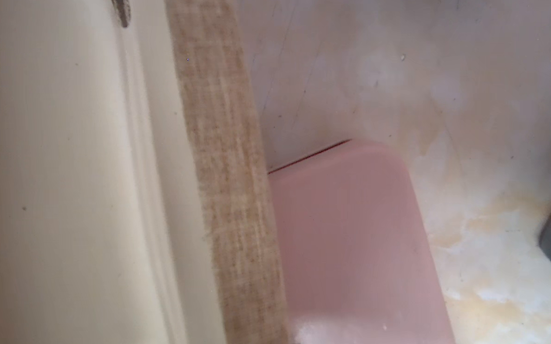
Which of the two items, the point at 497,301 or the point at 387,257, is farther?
the point at 497,301

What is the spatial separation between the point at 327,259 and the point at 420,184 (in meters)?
0.062

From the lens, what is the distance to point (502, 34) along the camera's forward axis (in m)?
0.148

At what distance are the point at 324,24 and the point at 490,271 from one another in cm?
13.6

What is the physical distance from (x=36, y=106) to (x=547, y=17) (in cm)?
21.0

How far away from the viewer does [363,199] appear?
0.119m

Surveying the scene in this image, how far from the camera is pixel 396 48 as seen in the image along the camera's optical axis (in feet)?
0.478

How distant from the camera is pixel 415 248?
0.397 feet

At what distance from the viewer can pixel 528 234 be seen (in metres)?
0.153

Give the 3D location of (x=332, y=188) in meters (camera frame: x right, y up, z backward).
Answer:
(0.022, -0.006, -0.118)

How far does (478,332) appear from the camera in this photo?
0.507 feet

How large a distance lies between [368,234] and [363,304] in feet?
0.085

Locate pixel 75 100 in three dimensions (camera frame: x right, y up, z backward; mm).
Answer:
(-67, 22, -105)

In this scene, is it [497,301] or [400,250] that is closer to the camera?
[400,250]

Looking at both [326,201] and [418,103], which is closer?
[326,201]

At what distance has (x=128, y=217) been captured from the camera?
11.0 centimetres

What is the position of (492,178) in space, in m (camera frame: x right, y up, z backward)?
(0.103, -0.003, -0.151)

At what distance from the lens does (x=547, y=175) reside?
15.3 cm

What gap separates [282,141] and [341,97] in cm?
3.2

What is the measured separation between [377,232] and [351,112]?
54mm

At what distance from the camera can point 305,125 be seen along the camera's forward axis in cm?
14.5
